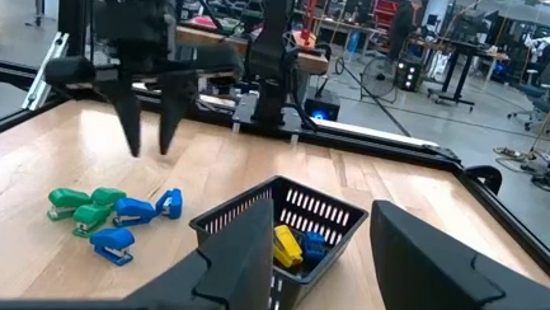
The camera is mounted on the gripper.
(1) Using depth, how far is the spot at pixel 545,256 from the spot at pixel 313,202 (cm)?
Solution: Around 30.8 cm.
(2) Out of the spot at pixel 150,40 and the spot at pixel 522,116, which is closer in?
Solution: The closer one is the spot at pixel 150,40.
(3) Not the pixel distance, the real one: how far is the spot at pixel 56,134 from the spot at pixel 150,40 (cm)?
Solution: It's about 29.5 cm.
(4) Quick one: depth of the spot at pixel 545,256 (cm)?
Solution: Roughly 49.9 cm.
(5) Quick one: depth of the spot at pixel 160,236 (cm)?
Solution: I'd estimate 40.9 cm.
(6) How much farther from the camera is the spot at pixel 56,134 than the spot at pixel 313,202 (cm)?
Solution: 13.5 cm, approximately.
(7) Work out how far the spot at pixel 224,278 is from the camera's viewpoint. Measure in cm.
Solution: That's 6.5 cm.
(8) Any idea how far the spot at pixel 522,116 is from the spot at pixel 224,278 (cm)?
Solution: Close to 535.5 cm.
